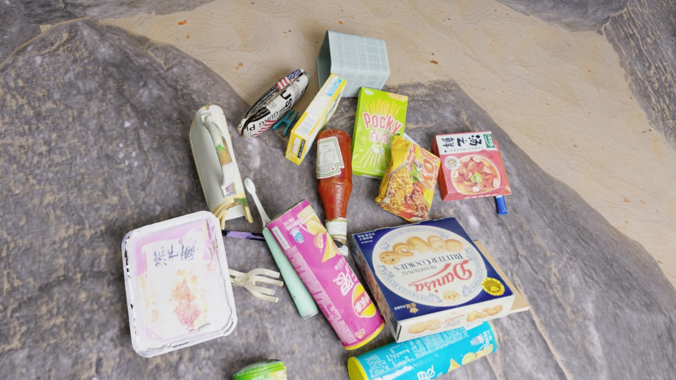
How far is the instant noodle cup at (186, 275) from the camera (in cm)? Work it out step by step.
Opposite edges: (164, 221), (188, 347)
Physical span ≈ 17.4 cm
Span in pixels = √((188 − 164)² + (347 − 221)²) = 128 px
Focal length ≈ 480 px
Depth = focal length × physical span / span in pixels = 480 × 17.4 / 128 = 65.2 cm
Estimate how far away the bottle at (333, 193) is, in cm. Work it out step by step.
Opposite edges: (341, 130), (341, 253)
Physical span ≈ 19.8 cm
Span in pixels = 253 − 130 = 123 px
Depth = focal length × physical span / span in pixels = 480 × 19.8 / 123 = 77.3 cm
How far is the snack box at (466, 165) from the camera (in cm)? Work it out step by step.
Opposite edges: (437, 177), (505, 170)
Physical span ≈ 11.9 cm
Span in pixels = √((505 − 437)² + (177 − 170)²) = 68 px
Depth = focal length × physical span / span in pixels = 480 × 11.9 / 68 = 84.0 cm
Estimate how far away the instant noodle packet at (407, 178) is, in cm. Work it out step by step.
Opposite edges: (418, 145), (399, 216)
Physical span ≈ 12.2 cm
Span in pixels = √((418 − 399)² + (216 − 145)²) = 73 px
Depth = focal length × physical span / span in pixels = 480 × 12.2 / 73 = 80.2 cm
